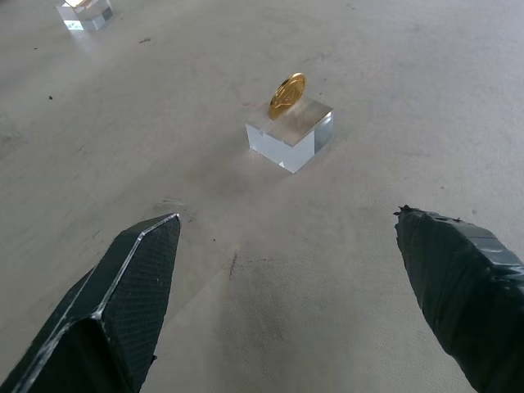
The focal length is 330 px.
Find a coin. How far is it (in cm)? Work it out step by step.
Location: (286, 96)
Edges: (278, 87), (295, 104)
Size in the image = √((295 - 278)² + (104 - 87)²) = 24 px
Actual size ≈ 1.1 cm
Distance = focal length · actual size / size in the image = 330 · 1.1 / 24 = 15.1 cm
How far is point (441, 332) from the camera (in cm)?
7.4
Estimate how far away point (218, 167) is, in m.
0.146
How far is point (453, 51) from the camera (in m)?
0.181
